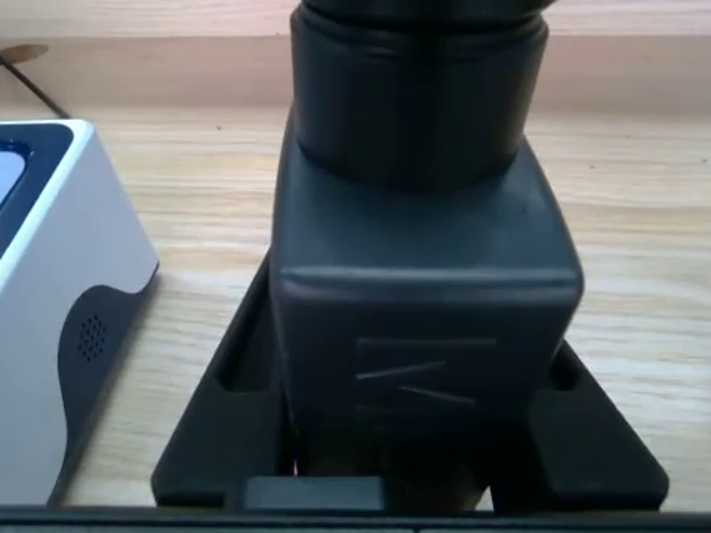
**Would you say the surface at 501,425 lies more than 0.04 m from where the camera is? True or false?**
True.

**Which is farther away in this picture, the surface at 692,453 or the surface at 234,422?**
surface at 692,453

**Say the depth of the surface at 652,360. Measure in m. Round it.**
0.16

